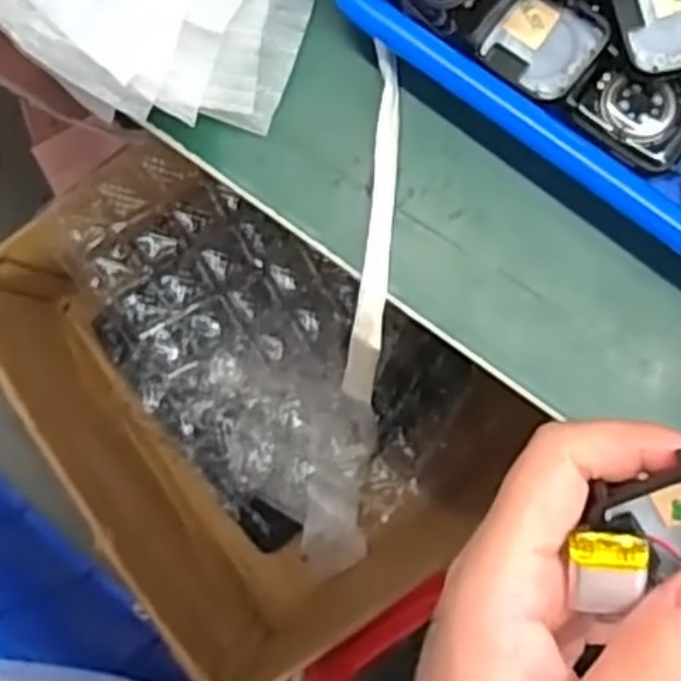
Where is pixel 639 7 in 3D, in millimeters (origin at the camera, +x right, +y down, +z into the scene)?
(104, -115, 284)

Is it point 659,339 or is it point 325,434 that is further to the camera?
point 325,434

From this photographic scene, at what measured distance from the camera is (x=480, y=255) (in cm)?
30.7

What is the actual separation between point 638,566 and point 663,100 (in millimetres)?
154

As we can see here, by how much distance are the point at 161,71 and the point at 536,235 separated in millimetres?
141

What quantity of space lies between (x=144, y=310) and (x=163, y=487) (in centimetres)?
22.8

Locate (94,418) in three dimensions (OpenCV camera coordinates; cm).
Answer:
(-27.4, 8.2, 100.8)

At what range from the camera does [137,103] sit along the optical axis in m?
0.283

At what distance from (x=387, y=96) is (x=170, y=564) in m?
0.737

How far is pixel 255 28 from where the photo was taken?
287 mm

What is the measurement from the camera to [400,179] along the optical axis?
30.8 cm

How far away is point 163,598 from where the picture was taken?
891 mm

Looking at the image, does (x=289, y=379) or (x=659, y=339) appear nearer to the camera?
(x=659, y=339)

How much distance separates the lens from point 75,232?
0.861 metres

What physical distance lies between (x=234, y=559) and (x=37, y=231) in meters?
0.413

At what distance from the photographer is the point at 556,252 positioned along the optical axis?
30.2 cm

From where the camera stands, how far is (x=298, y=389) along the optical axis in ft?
3.161

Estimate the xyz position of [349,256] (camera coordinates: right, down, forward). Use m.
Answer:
(0.004, -0.031, 0.307)

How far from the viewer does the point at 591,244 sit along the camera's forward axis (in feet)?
0.988

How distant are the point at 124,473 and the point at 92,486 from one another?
0.176 feet
